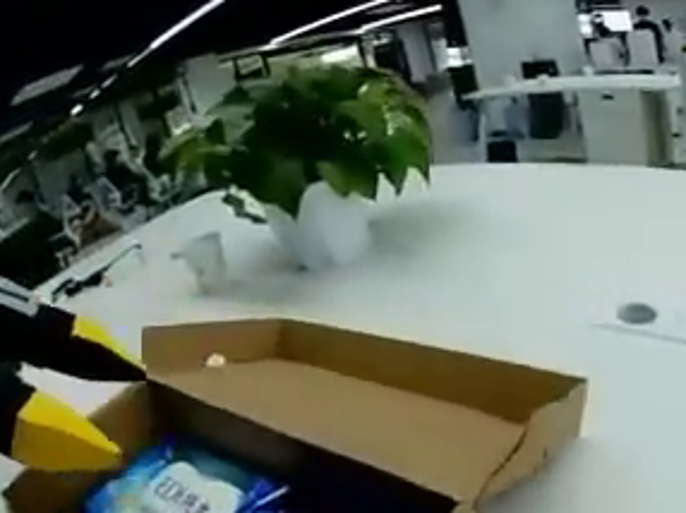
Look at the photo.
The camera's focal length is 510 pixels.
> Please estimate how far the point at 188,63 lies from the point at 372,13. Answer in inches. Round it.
90 in or so.
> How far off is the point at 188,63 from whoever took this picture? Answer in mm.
5854 mm.
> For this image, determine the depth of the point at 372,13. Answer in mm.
Around 5732 mm.
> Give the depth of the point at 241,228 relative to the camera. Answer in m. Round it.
The camera is 1.15 m from the point at 241,228.
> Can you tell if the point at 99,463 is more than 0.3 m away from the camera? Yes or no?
no
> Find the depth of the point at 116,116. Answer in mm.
Around 5601 mm.
